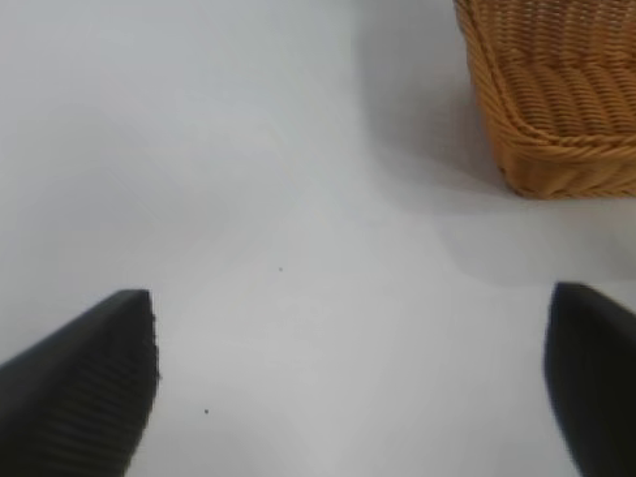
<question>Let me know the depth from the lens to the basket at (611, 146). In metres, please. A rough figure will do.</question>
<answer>~0.34 m</answer>
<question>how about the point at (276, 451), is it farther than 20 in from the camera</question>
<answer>nope</answer>
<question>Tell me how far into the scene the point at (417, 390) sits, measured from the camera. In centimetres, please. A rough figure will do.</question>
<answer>~32 cm</answer>
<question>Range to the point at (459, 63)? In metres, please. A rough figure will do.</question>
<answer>~0.49 m</answer>
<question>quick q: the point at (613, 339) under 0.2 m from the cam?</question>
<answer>yep</answer>
